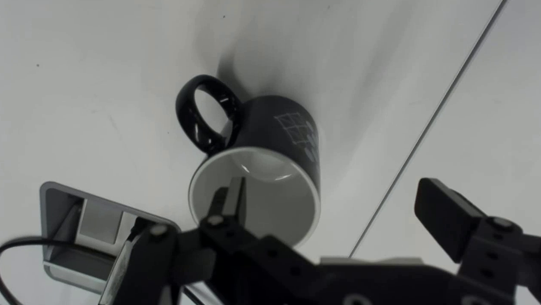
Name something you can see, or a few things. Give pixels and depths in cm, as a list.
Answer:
- mug (272,164): 29.7 cm

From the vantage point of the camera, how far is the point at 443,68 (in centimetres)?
24.2

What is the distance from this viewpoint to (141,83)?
0.276 m

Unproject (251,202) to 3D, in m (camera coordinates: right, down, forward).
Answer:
(-0.017, 0.044, 0.278)

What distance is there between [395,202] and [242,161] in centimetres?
15.2

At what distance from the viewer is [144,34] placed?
256 mm

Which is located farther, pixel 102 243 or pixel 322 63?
pixel 102 243

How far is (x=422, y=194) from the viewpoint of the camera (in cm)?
15.6

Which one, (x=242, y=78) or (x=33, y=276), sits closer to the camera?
(x=242, y=78)

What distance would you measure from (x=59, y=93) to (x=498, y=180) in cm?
40.5

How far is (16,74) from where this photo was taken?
11.29 inches

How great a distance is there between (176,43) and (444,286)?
246 mm

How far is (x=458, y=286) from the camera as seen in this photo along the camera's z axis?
7.8 centimetres

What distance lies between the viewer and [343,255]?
0.342m

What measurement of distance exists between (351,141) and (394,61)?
0.074 m

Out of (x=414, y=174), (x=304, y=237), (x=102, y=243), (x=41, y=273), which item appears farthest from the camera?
(x=41, y=273)

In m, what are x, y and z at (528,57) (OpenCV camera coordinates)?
(0.191, -0.070, 0.233)

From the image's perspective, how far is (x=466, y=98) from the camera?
251 mm
